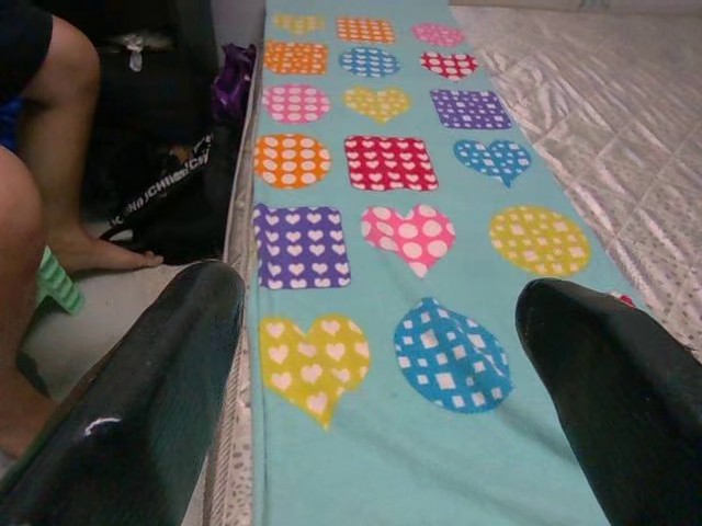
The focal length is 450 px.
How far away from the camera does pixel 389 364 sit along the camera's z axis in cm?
46.4

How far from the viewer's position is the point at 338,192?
0.651 m

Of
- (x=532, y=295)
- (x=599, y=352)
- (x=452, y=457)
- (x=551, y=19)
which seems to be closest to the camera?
(x=599, y=352)

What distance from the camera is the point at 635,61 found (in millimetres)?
1076

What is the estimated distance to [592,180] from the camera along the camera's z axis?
720 millimetres

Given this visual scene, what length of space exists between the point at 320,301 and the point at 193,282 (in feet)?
1.412

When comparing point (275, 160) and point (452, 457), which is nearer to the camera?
point (452, 457)

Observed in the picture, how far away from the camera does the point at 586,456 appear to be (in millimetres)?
78

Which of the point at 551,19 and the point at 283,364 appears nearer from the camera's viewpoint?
the point at 283,364

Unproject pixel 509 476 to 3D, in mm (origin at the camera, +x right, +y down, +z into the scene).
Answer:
(137, 188, 391)

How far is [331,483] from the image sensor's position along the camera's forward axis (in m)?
0.379

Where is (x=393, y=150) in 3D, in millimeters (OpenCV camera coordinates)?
(64, -186, 733)

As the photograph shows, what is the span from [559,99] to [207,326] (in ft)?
3.308

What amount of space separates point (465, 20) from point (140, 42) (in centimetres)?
80.7

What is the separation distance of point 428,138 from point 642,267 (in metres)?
0.382

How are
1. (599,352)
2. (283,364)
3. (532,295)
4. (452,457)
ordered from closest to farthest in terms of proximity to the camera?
(599,352), (532,295), (452,457), (283,364)

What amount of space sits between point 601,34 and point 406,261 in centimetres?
105.6

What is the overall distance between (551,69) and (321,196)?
0.704 metres

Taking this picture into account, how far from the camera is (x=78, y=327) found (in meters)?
0.940

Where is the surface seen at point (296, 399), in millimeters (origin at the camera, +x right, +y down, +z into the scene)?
(-55, 131, 429)

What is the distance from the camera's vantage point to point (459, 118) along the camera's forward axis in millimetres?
822

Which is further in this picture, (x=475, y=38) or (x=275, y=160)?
(x=475, y=38)

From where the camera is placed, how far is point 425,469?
391mm
